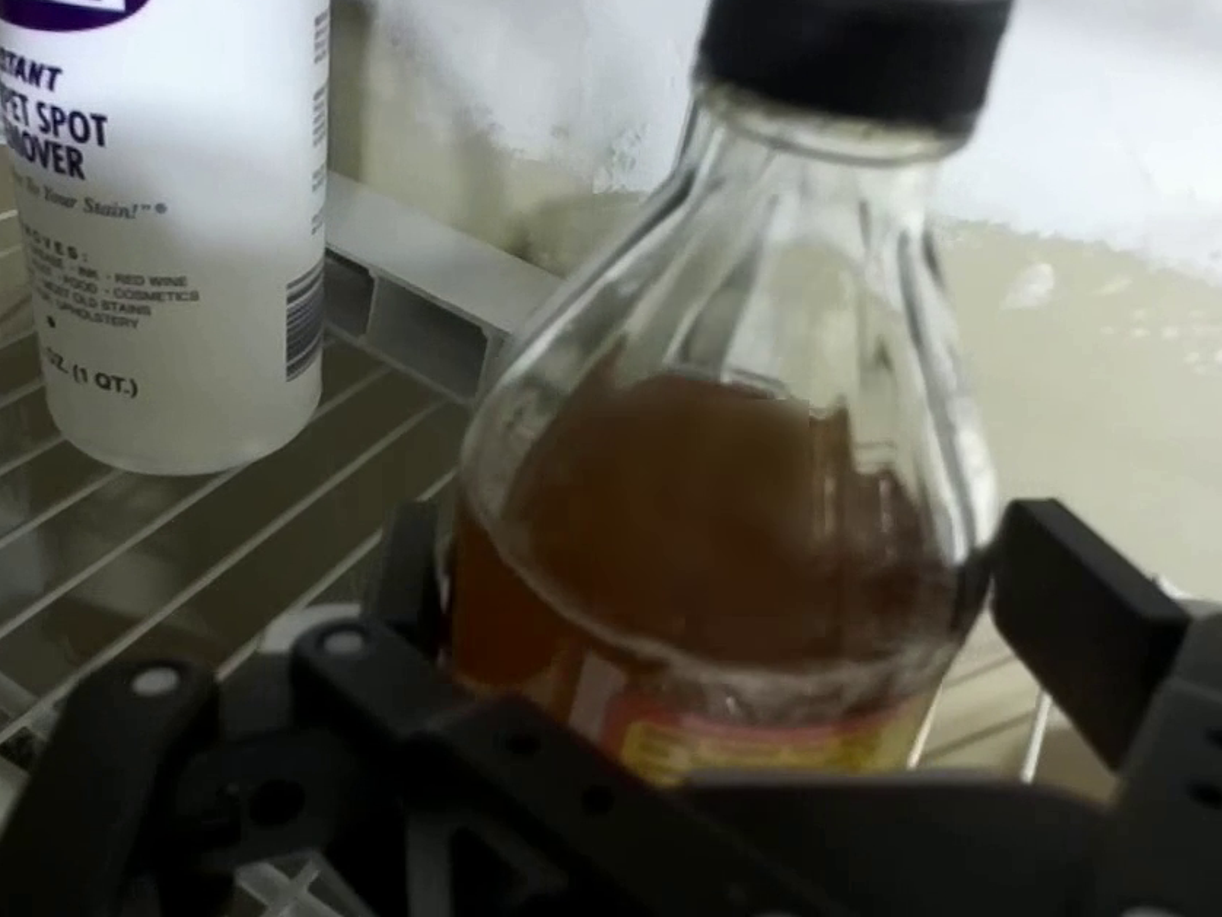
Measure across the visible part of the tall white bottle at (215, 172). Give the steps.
Real size ≈ 7.4 cm
Edges: (13, 172), (325, 172)
Apparent size = 325 - 13 = 312 px
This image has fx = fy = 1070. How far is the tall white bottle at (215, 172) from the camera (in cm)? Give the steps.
Depth = focal length · real size / apparent size = 1070 · 7.4 / 312 = 25.4 cm
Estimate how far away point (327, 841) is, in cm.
11.6
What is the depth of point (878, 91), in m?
0.108
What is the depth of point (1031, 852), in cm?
8.7
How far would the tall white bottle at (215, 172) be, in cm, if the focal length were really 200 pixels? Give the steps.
Depth = focal length · real size / apparent size = 200 · 7.4 / 312 = 4.7 cm
